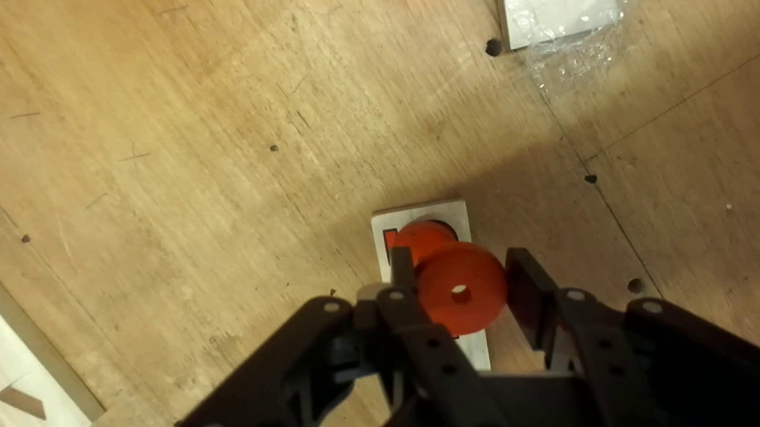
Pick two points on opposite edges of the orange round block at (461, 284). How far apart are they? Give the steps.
Actual span ≈ 3.5 cm
Opposite edges: (438, 247), (486, 325)
Span in pixels = √((486 − 438)² + (325 − 247)²) = 92 px
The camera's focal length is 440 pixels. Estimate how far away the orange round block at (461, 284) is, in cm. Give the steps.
Distance from the camera = focal length × actual span / span in pixels = 440 × 3.5 / 92 = 16.7 cm
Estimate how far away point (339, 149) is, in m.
0.248
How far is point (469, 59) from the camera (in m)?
0.234
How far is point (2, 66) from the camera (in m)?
0.251
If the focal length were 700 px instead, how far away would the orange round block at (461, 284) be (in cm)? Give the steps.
Distance from the camera = focal length × actual span / span in pixels = 700 × 3.5 / 92 = 26.6 cm
